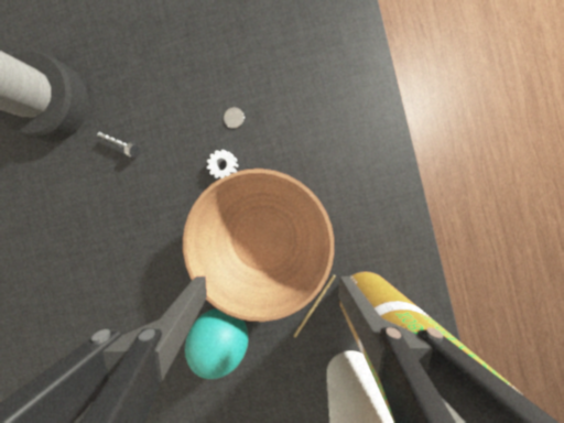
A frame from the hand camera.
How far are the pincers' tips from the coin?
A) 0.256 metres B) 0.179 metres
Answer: B
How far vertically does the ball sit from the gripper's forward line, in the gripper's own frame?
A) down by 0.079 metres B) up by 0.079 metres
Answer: A
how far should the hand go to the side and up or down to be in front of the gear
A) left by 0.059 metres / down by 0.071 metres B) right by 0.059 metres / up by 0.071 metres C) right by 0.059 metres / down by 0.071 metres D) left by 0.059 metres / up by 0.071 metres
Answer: D
